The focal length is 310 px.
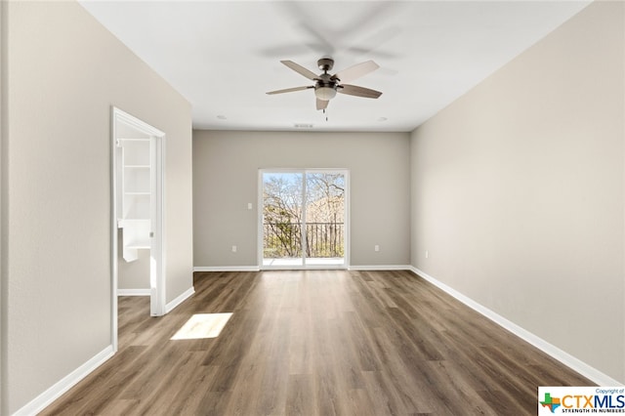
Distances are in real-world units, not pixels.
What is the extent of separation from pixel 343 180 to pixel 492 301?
11.8 feet

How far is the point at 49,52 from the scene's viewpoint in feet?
6.67

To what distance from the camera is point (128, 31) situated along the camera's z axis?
2672 mm

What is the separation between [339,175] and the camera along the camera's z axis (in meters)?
6.45

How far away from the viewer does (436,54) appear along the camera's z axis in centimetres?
307

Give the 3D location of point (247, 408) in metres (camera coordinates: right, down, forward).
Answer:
(-0.40, 1.25, 1.96)

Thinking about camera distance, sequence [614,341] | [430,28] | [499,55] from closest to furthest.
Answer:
[614,341]
[430,28]
[499,55]

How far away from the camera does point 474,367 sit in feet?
8.06

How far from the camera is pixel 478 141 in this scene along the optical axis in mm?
3889

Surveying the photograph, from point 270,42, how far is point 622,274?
127 inches

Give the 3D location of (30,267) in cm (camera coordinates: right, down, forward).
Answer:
(-170, 36, 189)

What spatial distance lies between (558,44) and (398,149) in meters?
3.81

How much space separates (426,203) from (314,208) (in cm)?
214

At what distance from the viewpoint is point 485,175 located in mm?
3725

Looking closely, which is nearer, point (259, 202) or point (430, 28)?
point (430, 28)

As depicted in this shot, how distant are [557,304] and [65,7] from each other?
4.37 m

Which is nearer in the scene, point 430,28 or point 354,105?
point 430,28

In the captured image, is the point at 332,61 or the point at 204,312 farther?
the point at 204,312

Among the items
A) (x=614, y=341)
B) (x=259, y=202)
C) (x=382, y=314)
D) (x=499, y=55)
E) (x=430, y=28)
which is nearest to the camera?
(x=614, y=341)

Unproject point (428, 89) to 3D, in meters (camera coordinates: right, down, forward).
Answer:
(1.47, -1.51, 4.00)

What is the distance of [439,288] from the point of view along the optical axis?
489 centimetres

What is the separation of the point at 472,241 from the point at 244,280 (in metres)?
3.60

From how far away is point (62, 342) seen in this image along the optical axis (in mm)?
2115
